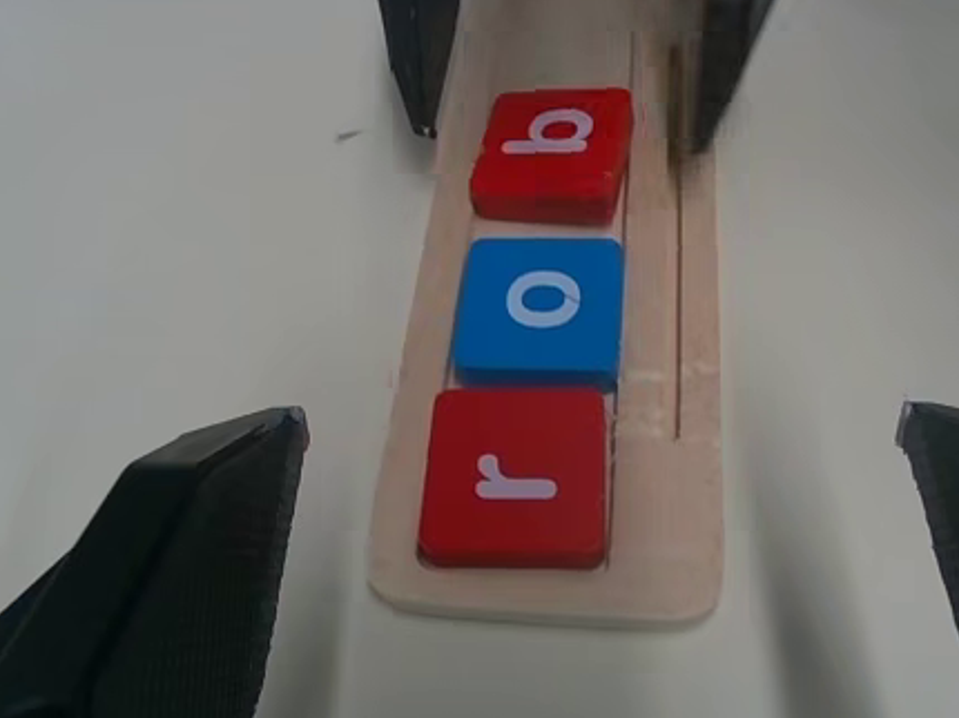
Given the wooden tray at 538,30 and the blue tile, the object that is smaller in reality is the blue tile.
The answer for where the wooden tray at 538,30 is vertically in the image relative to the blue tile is up.
